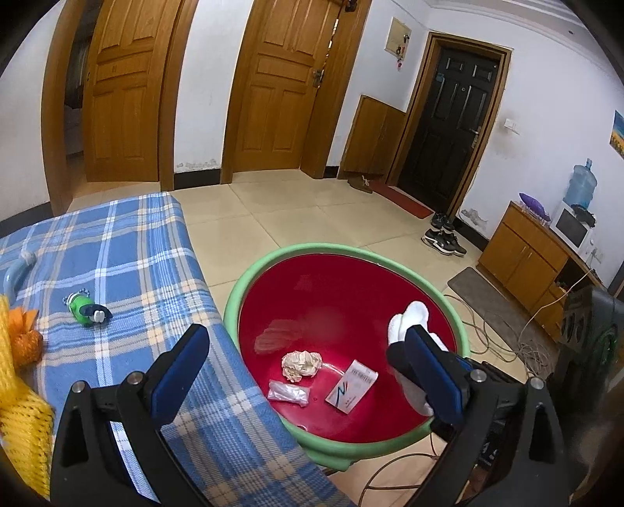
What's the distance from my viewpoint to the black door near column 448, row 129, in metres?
It's 1.945 m away.

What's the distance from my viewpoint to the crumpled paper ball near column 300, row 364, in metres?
It's 0.373 m away.

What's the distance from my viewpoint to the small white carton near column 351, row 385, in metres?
It's 0.344 m away.

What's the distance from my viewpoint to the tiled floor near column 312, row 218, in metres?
It's 1.526 m away.

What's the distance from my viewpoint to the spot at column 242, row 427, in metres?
It's 0.109 m away.

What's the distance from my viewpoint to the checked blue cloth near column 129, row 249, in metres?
It's 0.196 m away.

